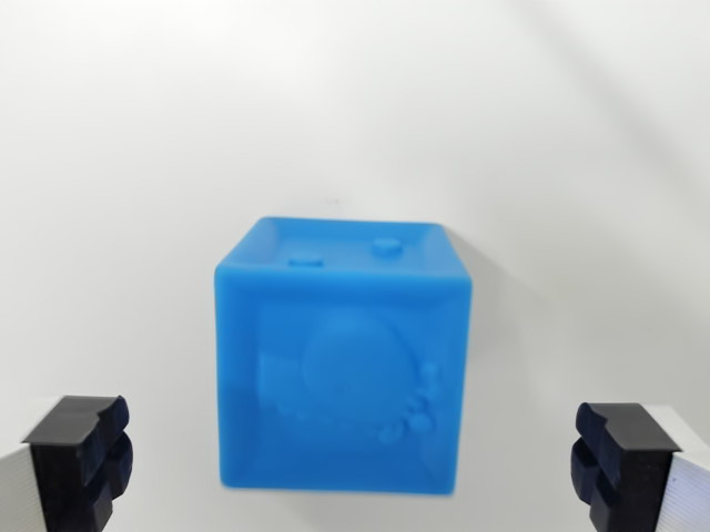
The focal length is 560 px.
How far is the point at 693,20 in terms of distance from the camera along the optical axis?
0.485 ft

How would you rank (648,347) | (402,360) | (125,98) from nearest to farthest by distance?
(402,360), (125,98), (648,347)

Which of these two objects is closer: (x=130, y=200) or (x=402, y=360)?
(x=402, y=360)

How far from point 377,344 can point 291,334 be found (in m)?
0.02

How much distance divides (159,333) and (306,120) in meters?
0.08

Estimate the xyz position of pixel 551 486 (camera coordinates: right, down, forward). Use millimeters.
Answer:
(62, 72, 187)

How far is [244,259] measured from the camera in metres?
0.12

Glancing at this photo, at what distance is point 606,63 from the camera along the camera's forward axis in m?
0.15

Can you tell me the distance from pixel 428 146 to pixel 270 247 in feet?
0.18

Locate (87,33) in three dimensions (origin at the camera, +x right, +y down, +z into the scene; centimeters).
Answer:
(-7.2, -6.1, 14.8)

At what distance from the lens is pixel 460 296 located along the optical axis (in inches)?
4.59

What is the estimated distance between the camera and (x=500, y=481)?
18.7cm

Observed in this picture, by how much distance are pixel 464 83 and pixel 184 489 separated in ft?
0.51

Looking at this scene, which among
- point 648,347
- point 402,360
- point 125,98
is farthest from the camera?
point 648,347

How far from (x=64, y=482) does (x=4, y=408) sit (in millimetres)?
111

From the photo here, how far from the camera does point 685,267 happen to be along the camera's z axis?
166mm

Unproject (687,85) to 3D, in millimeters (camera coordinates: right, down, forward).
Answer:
(87, -49, 152)

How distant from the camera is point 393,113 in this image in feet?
0.51

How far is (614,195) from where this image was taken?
161 mm

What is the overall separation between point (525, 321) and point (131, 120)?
127 mm

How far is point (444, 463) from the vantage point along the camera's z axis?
12.6 cm

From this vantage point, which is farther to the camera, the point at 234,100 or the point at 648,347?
the point at 648,347

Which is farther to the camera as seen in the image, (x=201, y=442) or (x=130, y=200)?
(x=201, y=442)
